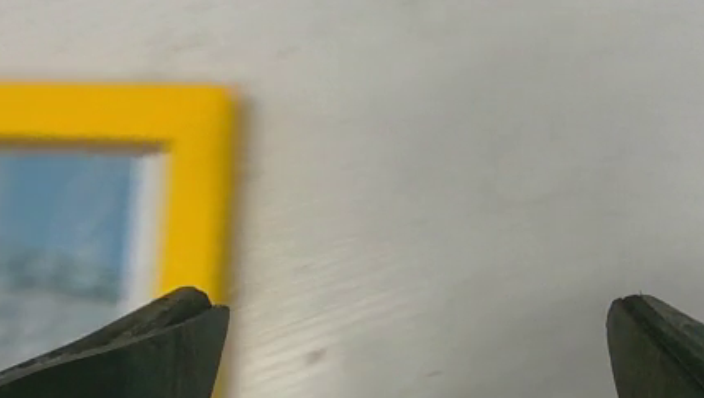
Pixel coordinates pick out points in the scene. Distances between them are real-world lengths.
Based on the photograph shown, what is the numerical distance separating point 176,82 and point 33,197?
67 mm

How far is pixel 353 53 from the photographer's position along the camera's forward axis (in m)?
0.278

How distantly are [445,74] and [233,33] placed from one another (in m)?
0.085

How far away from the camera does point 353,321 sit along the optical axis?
25.7 cm

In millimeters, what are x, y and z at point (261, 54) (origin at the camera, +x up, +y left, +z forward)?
(56, 34, 283)

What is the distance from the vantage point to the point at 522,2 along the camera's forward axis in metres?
0.274

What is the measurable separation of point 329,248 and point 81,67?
4.82 inches

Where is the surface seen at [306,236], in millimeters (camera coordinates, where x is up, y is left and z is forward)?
(-14, 16, 266)

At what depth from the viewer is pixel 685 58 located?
261 mm

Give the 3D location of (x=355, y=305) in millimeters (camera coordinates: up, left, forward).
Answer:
(-39, -2, 258)

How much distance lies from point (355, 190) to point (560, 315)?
0.087 metres

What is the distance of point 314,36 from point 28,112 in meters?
0.108

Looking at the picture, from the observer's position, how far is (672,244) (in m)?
0.247

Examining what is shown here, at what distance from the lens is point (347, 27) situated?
28.1 centimetres

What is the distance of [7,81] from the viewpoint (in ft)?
0.912

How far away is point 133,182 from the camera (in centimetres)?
27.3

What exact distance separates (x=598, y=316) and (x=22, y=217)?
214 millimetres

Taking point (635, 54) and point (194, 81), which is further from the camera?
point (194, 81)

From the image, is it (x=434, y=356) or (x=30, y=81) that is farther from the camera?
(x=30, y=81)

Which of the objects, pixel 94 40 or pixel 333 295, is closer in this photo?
pixel 333 295

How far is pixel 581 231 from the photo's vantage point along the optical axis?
9.94 inches
